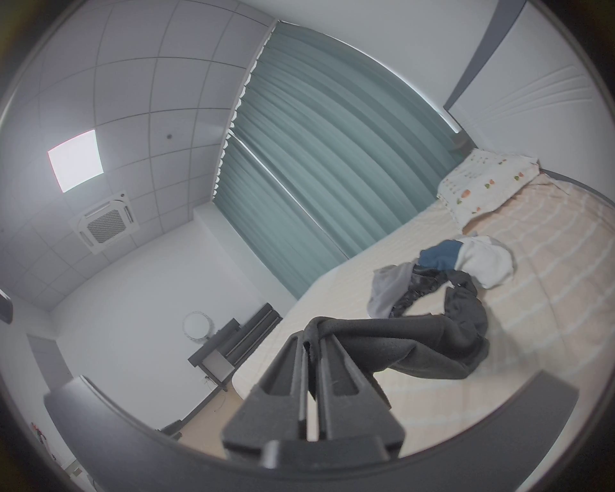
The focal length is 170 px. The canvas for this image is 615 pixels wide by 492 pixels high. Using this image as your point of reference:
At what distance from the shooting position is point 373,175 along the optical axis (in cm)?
145.6

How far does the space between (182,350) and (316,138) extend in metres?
3.570

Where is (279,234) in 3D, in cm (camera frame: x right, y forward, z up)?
(-42.8, 256.2, 19.2)

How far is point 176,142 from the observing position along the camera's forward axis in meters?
1.567

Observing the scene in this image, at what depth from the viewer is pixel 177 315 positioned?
88.69 inches

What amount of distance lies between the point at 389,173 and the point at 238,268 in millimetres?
2799

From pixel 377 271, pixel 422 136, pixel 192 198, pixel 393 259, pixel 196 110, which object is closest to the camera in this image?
pixel 377 271

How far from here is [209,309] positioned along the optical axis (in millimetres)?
2581

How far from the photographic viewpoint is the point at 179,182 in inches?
84.37

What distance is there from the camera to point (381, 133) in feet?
4.011

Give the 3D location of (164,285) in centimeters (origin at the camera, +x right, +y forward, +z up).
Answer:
(-253.6, 233.8, -69.6)

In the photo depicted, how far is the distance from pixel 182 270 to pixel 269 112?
116.29 inches

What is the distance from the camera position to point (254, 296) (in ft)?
9.961

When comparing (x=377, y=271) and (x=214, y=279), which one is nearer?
(x=377, y=271)

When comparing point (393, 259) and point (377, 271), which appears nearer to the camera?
point (377, 271)

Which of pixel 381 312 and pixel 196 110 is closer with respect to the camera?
pixel 381 312

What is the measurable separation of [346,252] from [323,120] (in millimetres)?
1520

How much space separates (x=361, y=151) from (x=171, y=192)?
2.832 metres

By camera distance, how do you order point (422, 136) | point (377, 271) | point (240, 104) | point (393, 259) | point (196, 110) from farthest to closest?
point (240, 104), point (196, 110), point (422, 136), point (393, 259), point (377, 271)

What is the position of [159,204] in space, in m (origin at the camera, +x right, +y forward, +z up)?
(-2.403, 2.097, 0.690)

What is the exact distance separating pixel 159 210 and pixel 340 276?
9.905ft

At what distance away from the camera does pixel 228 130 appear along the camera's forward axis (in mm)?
2060

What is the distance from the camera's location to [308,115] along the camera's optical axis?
1.455 m
